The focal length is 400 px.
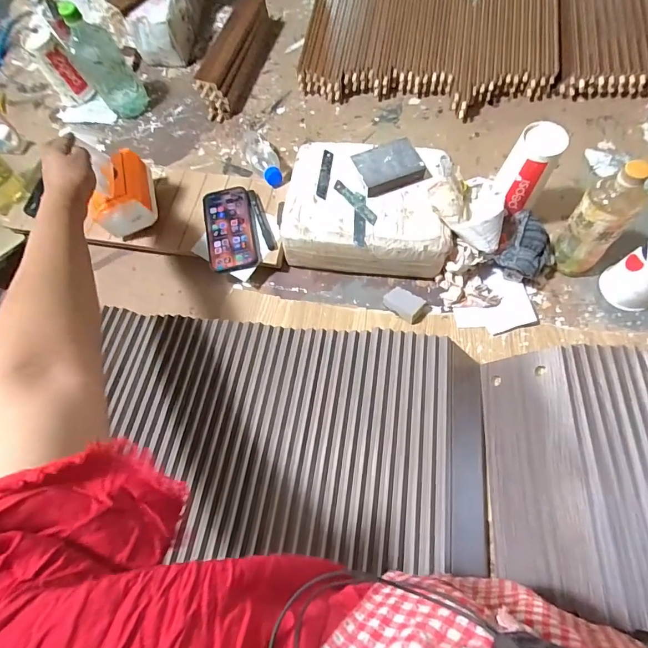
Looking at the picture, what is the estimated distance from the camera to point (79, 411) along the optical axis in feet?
0.922

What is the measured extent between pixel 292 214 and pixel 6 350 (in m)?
0.421

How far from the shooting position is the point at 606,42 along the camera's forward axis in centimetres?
79.8

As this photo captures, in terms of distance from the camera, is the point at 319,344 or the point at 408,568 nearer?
the point at 408,568

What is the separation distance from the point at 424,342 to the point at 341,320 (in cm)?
16.7

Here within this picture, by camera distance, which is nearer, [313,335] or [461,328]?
[313,335]

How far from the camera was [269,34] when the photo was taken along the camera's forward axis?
897mm

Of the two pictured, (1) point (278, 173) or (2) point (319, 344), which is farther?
(1) point (278, 173)

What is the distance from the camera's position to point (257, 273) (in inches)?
27.63

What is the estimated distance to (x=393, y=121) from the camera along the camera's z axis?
2.704 feet

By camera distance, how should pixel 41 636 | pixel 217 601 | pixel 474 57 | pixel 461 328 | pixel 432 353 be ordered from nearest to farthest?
pixel 41 636, pixel 217 601, pixel 432 353, pixel 461 328, pixel 474 57

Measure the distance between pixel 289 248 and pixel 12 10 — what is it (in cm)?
103.8

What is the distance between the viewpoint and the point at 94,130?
0.849 metres

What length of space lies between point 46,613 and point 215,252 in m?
0.583

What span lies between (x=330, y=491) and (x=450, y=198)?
0.427 meters

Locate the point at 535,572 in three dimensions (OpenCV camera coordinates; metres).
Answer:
(0.237, 0.280, 0.450)

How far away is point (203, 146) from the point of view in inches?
32.78

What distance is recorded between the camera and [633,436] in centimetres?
46.1

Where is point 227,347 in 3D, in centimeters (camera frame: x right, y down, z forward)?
(-13.0, 3.2, 53.8)

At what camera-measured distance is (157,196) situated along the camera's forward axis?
732 millimetres

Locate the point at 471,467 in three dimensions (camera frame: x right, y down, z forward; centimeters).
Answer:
(18.7, 18.3, 50.8)

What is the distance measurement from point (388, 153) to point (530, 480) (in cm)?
50.2

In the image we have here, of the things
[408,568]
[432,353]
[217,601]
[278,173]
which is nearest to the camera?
[217,601]
